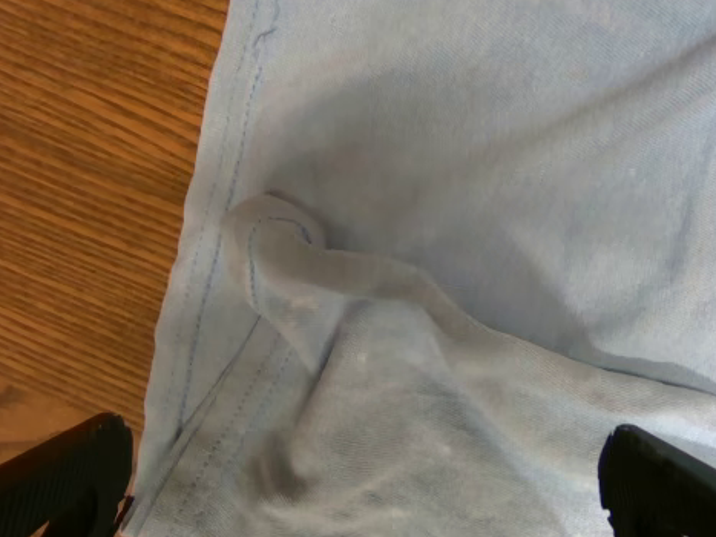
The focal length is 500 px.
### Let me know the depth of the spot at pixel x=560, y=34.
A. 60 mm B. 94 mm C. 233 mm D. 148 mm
D. 148 mm

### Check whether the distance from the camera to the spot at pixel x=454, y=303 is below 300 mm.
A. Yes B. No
A. Yes

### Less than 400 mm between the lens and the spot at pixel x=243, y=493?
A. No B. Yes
B. Yes

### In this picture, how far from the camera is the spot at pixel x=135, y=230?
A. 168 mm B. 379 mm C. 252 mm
A. 168 mm

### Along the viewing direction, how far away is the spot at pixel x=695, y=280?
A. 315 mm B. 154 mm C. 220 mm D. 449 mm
B. 154 mm

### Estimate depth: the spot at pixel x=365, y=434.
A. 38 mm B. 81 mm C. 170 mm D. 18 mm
C. 170 mm

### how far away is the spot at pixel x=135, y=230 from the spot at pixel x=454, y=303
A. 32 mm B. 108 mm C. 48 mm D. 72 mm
B. 108 mm

